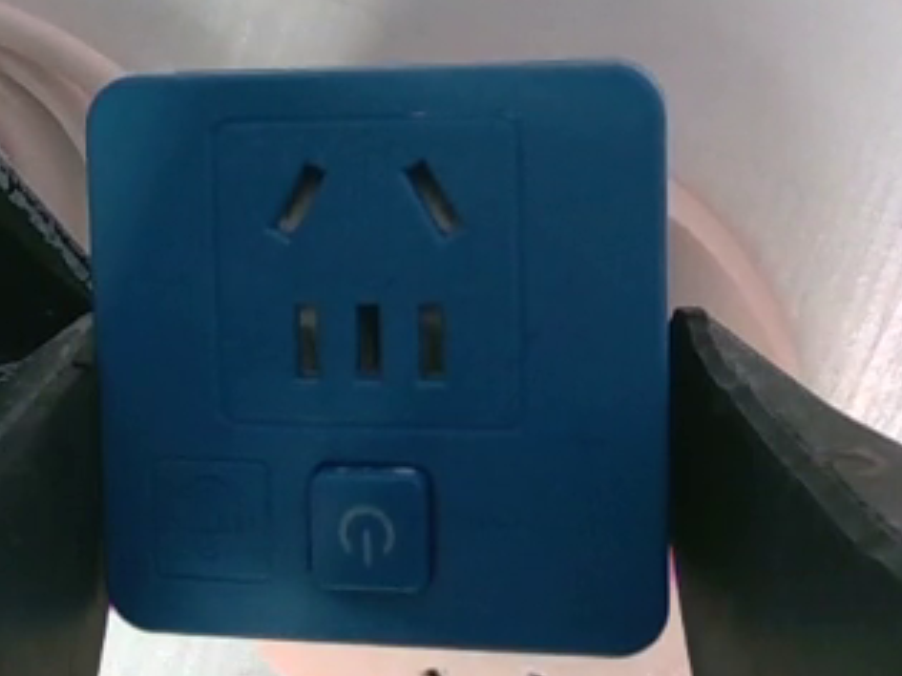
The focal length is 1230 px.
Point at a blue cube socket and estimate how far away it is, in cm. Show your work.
Pixel: (376, 230)
Opposite edges: (377, 71), (381, 644)
Apparent size = sqrt((381 - 377)**2 + (644 - 71)**2) = 573 px
Actual size ~ 5.6 cm
Depth = focal length * actual size / apparent size = 1230 * 5.6 / 573 = 12.0 cm
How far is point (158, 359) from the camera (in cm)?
12.2
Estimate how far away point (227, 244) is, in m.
0.120
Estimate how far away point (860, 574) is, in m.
0.082
